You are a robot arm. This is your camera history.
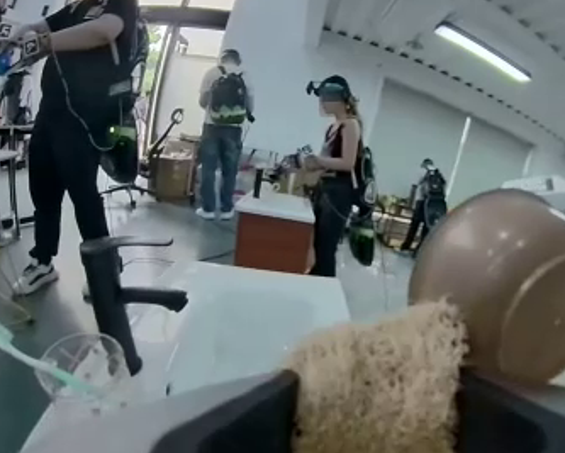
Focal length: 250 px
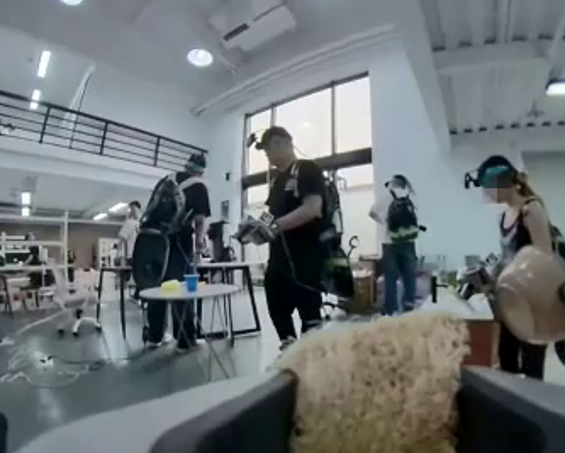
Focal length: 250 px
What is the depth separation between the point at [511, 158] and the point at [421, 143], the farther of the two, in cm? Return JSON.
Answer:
{"value_cm": 89}
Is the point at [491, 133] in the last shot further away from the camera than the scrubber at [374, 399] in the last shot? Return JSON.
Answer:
{"value": true}
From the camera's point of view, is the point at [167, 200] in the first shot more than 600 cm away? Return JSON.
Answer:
{"value": false}
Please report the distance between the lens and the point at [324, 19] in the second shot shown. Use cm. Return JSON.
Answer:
{"value_cm": 408}
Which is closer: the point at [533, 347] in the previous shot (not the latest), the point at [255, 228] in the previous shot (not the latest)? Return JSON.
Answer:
{"value": "point at [533, 347] in the previous shot (not the latest)"}
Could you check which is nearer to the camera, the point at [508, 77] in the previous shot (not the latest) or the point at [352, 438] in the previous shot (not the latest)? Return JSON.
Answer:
{"value": "point at [352, 438] in the previous shot (not the latest)"}
